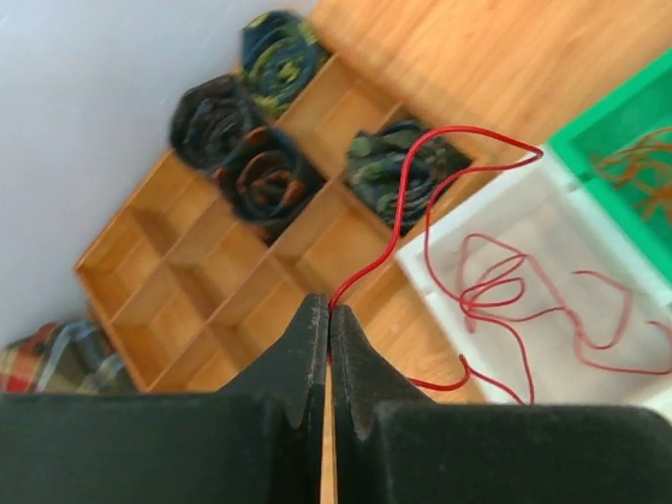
(1) Which is the far one, pixel (388,231) or pixel (369,1)?
Solution: pixel (369,1)
